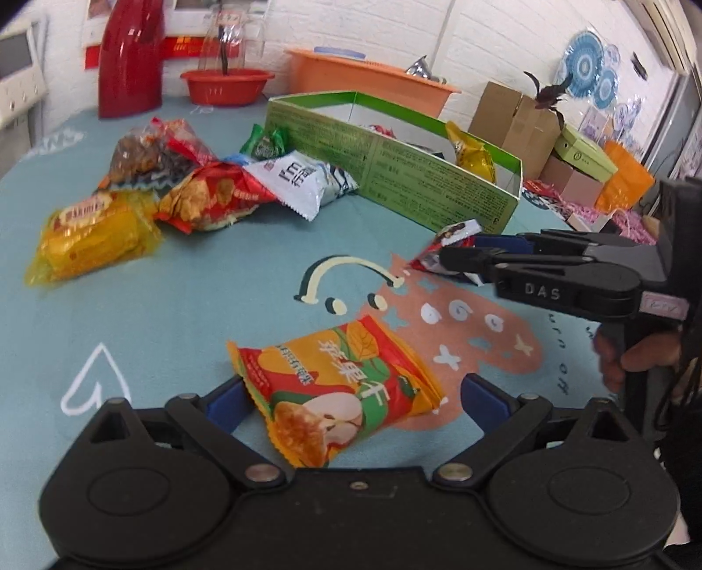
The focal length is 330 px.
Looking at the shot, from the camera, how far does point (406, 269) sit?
9.85 inches

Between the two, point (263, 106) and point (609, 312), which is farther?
point (263, 106)

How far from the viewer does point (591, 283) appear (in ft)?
0.438

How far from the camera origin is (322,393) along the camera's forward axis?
13.1 cm

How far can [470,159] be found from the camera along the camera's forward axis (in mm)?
347

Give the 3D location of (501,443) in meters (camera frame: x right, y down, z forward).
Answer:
(0.034, 0.034, 0.068)

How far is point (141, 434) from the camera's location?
2.59 inches

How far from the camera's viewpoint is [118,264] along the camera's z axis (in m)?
0.180

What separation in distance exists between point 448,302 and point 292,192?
14.6 cm

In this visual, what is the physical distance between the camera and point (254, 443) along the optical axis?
131 mm

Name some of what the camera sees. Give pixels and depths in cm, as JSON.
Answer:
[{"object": "orange apple-chip packet", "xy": [338, 390], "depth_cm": 13.4}]

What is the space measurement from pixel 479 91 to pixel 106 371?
3.454 feet

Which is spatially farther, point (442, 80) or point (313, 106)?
point (442, 80)

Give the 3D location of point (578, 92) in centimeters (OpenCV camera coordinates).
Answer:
(86.5, -82.4, 87.1)

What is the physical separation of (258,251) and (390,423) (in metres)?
0.149

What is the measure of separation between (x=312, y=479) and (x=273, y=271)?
0.172 metres

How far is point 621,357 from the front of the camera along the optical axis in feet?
0.490

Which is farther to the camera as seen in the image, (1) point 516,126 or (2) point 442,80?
(1) point 516,126
